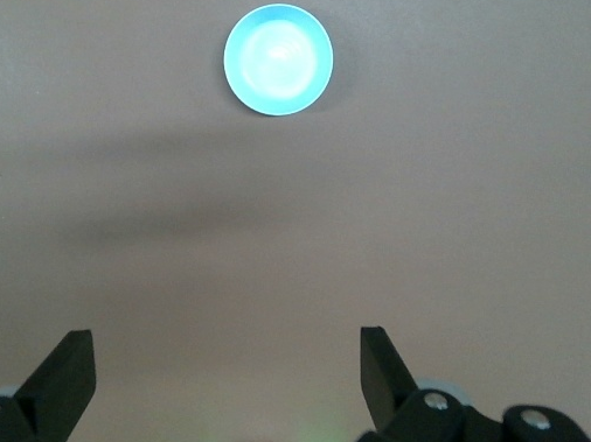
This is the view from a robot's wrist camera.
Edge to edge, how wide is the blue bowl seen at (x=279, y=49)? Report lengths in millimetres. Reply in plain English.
121 mm or so.

